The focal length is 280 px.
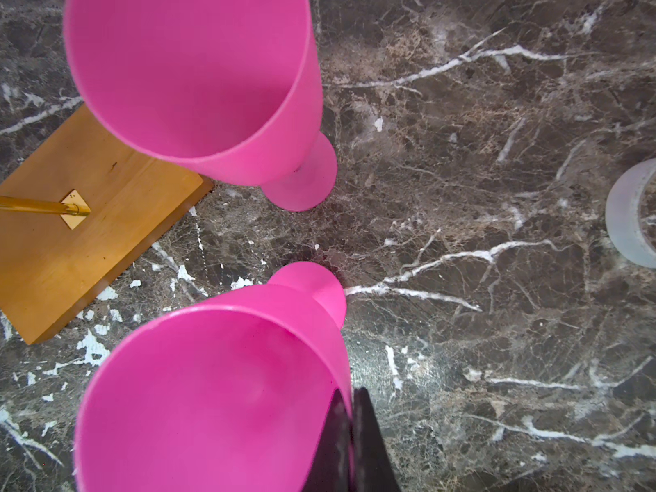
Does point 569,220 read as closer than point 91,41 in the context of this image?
No

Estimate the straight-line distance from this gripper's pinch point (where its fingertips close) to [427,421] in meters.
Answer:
0.202

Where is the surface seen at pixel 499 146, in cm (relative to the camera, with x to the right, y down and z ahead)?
(15.5, -8.4, 23.7)

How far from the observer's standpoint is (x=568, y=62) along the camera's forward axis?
22.9 cm

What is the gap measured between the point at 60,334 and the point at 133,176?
16.6 centimetres

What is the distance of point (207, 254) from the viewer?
10.58 inches

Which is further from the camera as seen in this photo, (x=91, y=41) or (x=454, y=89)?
(x=454, y=89)

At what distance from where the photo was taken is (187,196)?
0.249m

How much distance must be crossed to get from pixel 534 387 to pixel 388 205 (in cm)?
20.3

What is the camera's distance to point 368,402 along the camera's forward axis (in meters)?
0.084

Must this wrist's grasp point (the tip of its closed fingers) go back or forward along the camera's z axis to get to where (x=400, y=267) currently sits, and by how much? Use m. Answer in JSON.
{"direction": "forward", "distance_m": 0.154}

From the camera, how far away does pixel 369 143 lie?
0.822 feet

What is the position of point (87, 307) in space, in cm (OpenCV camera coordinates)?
(-23.0, 5.5, 28.3)

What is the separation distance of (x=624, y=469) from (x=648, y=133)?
0.929ft

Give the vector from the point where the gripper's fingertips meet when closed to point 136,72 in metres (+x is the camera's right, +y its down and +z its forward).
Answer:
(-0.082, -0.116, 0.023)

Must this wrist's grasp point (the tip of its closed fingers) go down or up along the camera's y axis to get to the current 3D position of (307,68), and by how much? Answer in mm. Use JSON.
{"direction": "up", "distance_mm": 107}

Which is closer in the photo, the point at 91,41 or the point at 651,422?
the point at 91,41

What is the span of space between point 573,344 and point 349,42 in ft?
1.072

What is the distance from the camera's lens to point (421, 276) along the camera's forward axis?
0.246 meters

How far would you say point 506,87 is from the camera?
0.236 meters

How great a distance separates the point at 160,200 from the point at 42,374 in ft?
0.675

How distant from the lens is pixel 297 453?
0.392ft

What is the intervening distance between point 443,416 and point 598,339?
154 mm

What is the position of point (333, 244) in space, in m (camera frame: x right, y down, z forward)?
(0.006, -0.001, 0.255)

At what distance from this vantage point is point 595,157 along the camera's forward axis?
0.746ft
